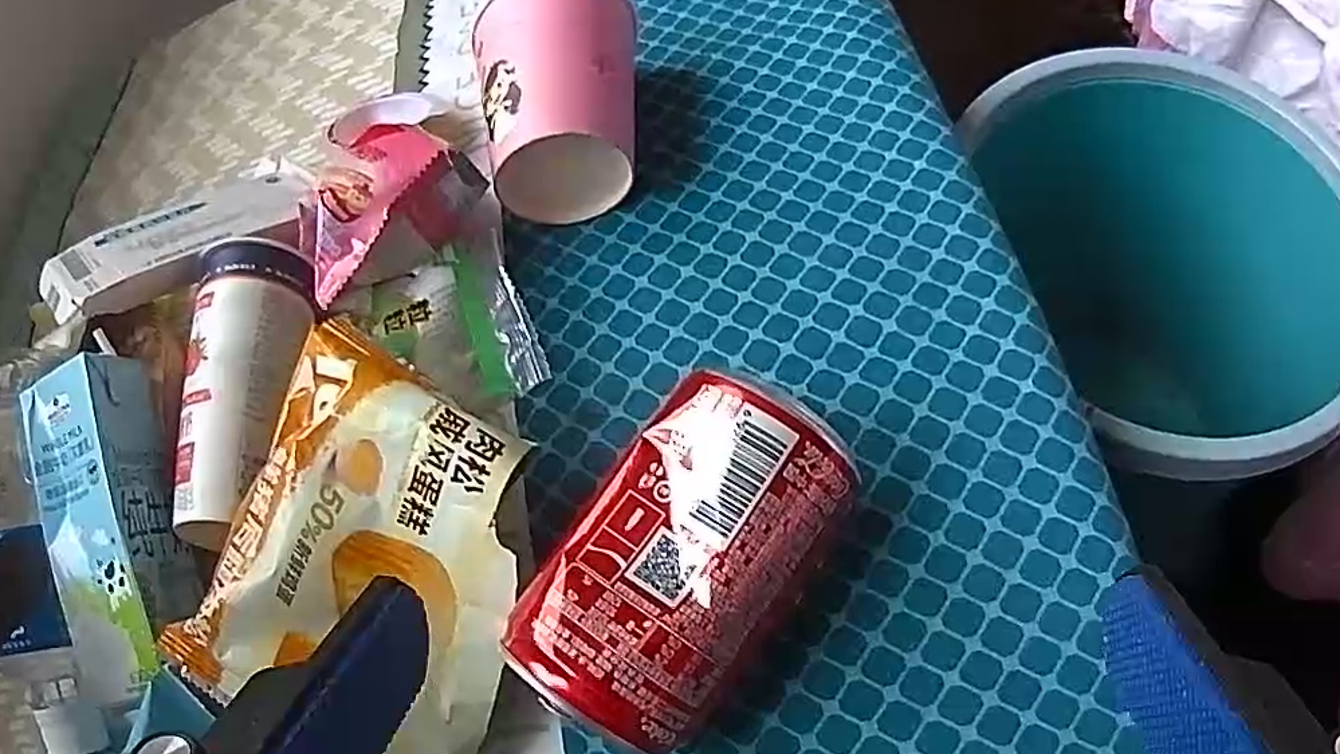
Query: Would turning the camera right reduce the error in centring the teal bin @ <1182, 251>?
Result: Yes
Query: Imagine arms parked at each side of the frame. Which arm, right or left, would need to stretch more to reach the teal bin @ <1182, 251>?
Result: Left
